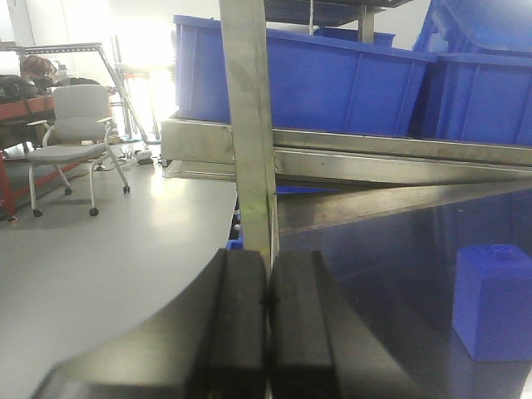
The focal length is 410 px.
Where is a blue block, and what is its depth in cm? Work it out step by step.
Position in the image: (496, 303)
Edges: (492, 245), (492, 361)
Size in pixels = 361 - 245 = 116 px
Real size ≈ 8.1 cm
Depth = focal length * real size / size in pixels = 410 * 8.1 / 116 = 28.6 cm
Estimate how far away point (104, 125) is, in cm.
282.3
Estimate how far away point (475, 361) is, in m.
0.292
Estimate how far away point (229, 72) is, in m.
0.608
